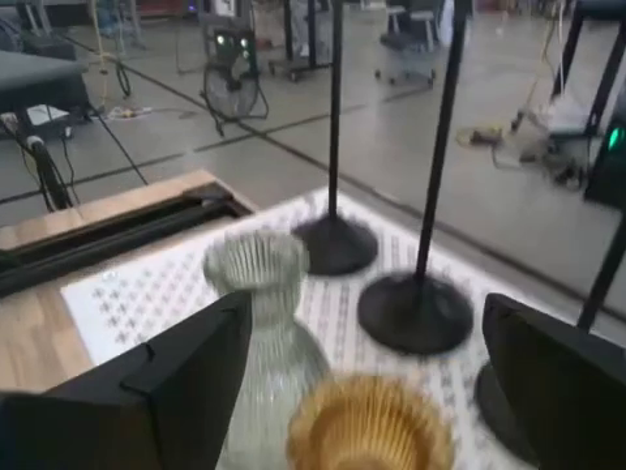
- pixel (348, 358) camera distance: 0.7 feet
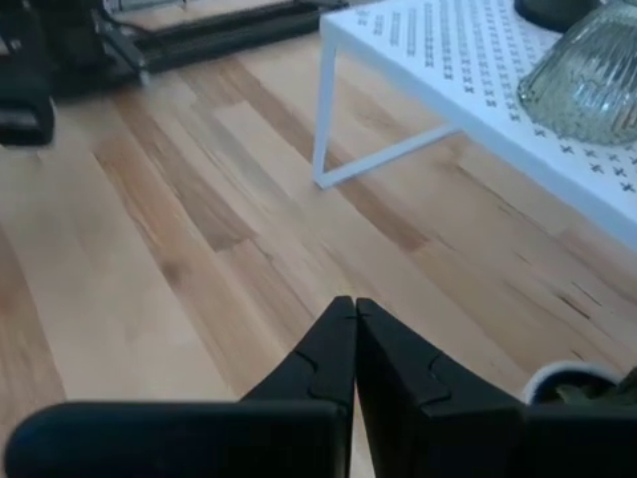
- pixel (177, 177) camera distance: 1.3 feet
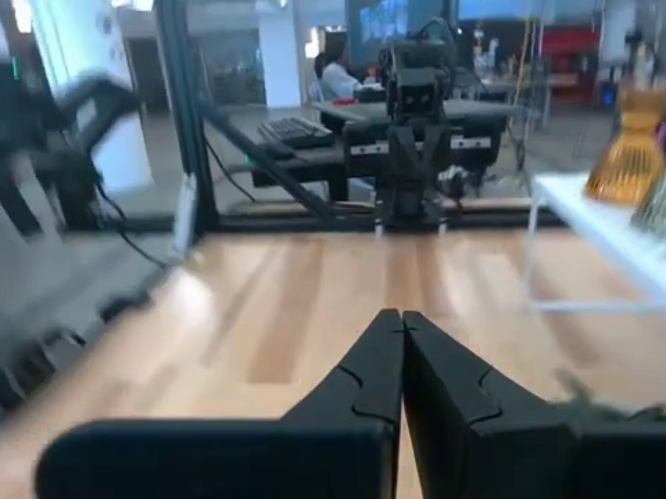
- pixel (212, 179) camera distance: 2.6 feet
